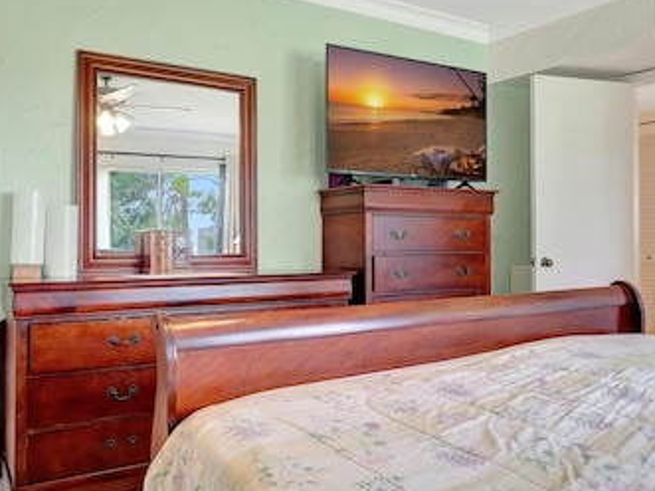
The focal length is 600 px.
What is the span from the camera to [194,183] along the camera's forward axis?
2.88 m

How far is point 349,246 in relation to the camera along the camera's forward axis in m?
3.13

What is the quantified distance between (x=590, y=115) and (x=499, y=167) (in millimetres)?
624

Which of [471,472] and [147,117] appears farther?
[147,117]

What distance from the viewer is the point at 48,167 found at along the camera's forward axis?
2523 millimetres

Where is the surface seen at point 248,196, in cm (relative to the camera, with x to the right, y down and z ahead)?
(-41, -25, 302)

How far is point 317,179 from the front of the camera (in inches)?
130

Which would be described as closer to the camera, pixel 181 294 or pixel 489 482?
pixel 489 482

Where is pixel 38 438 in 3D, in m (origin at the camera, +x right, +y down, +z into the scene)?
(-1.04, 0.69, 2.10)

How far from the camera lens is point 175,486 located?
1.15m

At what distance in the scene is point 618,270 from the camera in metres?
3.84

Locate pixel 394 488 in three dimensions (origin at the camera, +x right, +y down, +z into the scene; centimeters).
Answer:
(10, 35, 89)

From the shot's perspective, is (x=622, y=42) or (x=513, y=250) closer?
(x=622, y=42)

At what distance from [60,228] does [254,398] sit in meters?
1.53

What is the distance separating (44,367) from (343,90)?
1961 millimetres

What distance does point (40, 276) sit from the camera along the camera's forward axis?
2384mm

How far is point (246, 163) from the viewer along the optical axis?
3.02 meters

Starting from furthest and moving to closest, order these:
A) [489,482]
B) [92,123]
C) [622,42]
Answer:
[622,42] > [92,123] > [489,482]

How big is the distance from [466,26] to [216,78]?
1.80 metres

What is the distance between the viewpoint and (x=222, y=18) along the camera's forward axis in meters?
2.96

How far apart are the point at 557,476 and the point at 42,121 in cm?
240

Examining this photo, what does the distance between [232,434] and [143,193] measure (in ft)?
6.19

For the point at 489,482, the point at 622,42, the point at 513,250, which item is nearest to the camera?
the point at 489,482
